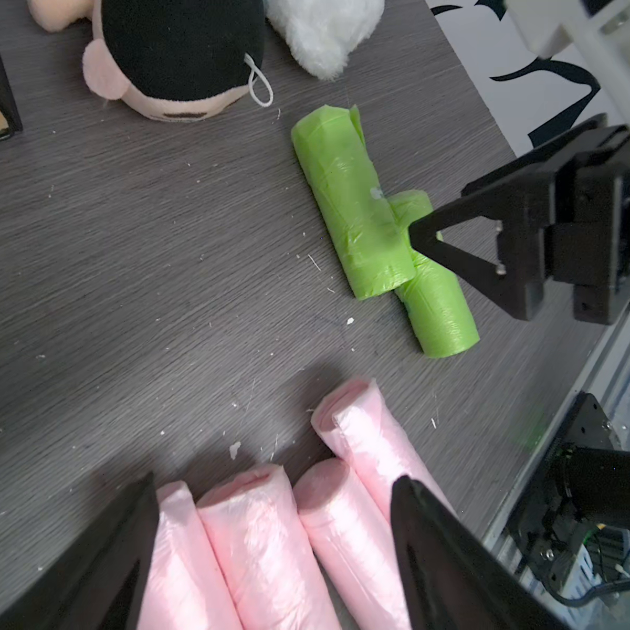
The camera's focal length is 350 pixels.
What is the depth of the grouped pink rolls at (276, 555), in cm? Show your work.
Physical span ≈ 5.2 cm
Edges: (223, 575), (310, 544)
Apparent span = √((310 - 223)² + (575 - 544)²) = 92 px
Depth = focal length · physical span / apparent span = 350 · 5.2 / 92 = 19.8 cm
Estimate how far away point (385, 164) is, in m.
0.371
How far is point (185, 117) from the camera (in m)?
0.237
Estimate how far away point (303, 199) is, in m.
0.316
